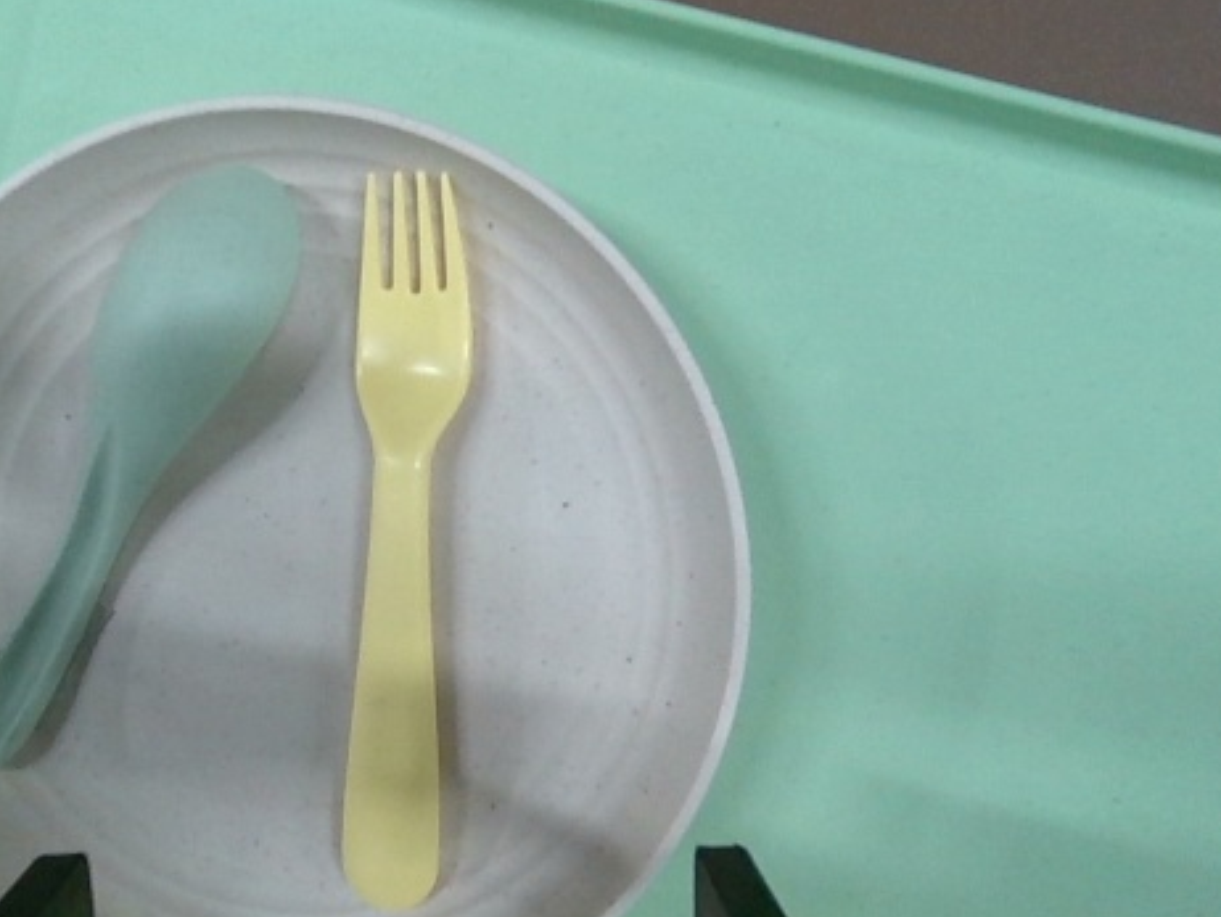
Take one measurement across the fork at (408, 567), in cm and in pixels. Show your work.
Real span ≈ 16.1 cm
Edges: (399, 910), (420, 173)
Span in pixels = √((420 − 399)² + (910 − 173)²) = 737 px
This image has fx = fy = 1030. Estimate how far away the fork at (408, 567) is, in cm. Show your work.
Depth = focal length × real span / span in pixels = 1030 × 16.1 / 737 = 22.5 cm
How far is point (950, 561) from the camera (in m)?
0.218
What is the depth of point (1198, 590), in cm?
21.1
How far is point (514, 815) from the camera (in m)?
0.234
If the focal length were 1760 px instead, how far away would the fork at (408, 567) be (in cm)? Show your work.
Depth = focal length × real span / span in pixels = 1760 × 16.1 / 737 = 38.4 cm
